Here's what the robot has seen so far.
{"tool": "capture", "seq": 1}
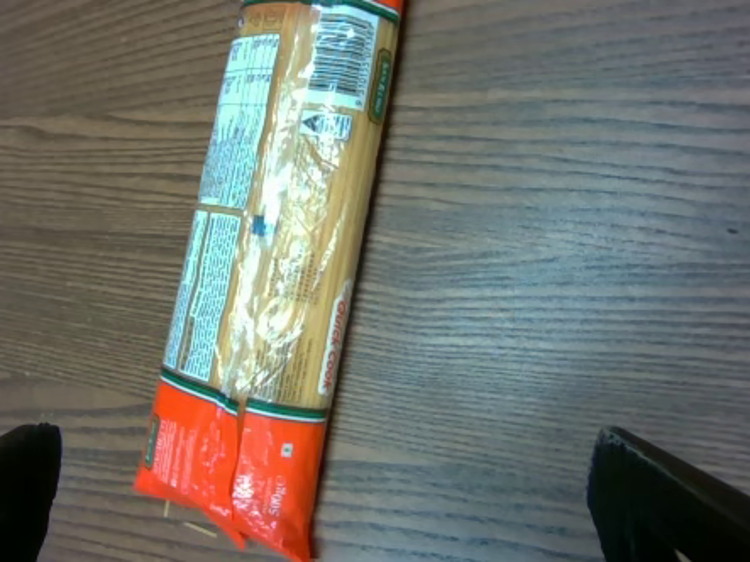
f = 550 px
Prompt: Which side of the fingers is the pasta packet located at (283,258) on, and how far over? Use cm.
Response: left by 1.7 cm

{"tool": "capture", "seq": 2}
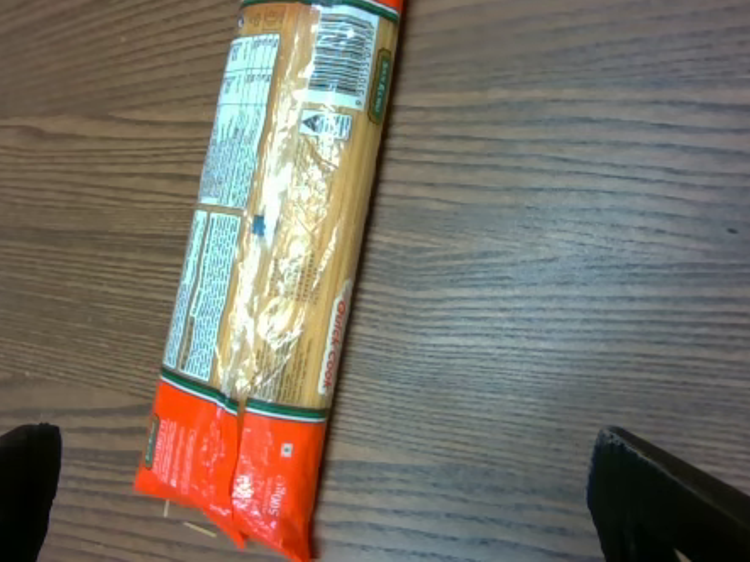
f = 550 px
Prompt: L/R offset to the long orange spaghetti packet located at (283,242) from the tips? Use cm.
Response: left by 1.7 cm

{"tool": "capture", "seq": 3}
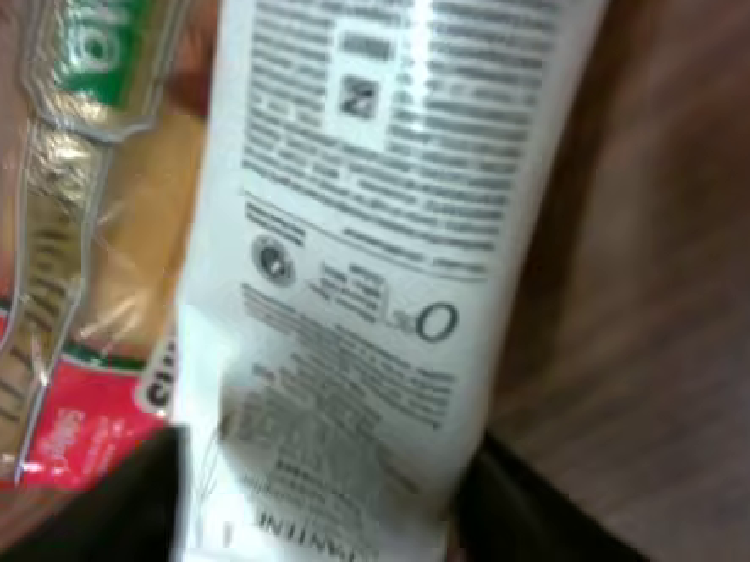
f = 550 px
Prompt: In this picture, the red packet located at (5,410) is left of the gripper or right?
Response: left

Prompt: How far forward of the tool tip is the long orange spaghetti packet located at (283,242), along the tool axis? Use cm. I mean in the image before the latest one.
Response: 14.7 cm

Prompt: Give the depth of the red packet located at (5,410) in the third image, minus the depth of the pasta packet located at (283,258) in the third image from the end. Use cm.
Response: -10.5 cm

